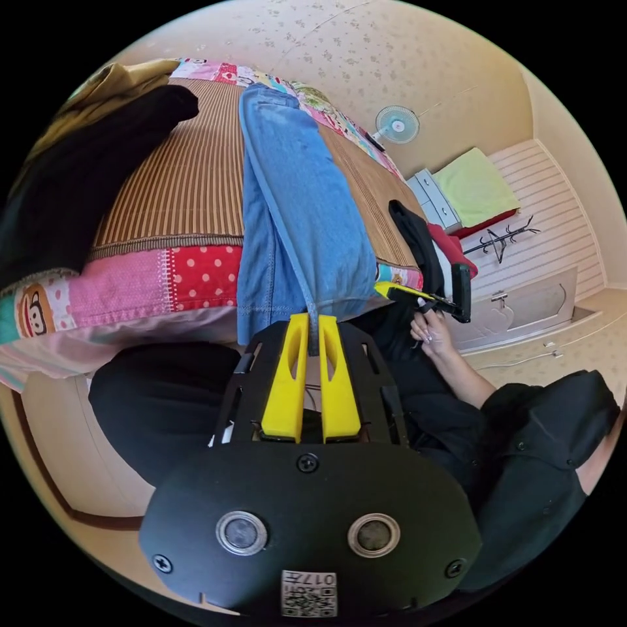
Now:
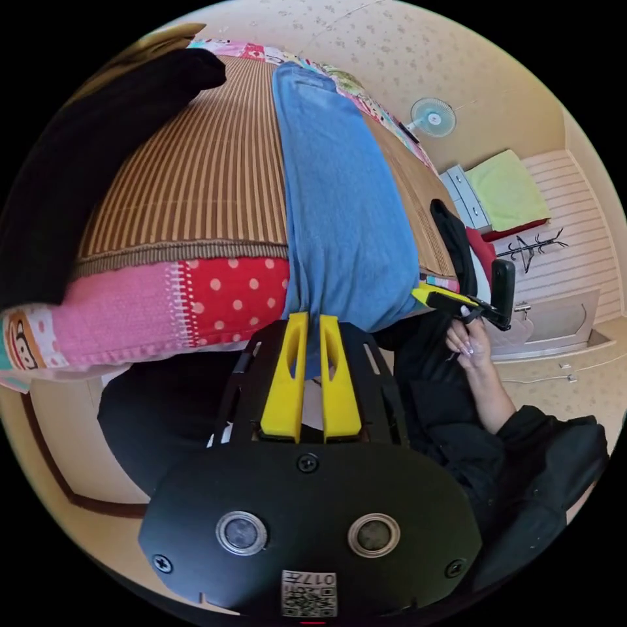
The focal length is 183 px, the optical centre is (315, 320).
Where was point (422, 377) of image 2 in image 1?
[392, 362]
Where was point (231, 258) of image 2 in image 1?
[202, 246]
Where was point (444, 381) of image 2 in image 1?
[411, 361]
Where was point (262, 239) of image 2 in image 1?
[223, 232]
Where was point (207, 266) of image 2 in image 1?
[185, 251]
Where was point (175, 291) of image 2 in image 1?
[163, 267]
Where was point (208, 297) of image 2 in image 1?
[185, 271]
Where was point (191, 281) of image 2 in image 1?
[174, 260]
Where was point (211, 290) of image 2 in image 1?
[188, 266]
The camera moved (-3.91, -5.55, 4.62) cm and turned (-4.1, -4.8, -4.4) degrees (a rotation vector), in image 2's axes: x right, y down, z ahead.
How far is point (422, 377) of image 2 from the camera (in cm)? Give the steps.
Match in image 1: (392, 362)
Lens distortion: too large to triangulate
Depth: about 45.8 cm
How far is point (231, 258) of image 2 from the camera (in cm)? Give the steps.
Match in image 1: (202, 246)
Lens distortion: too large to triangulate
Depth: about 12.9 cm
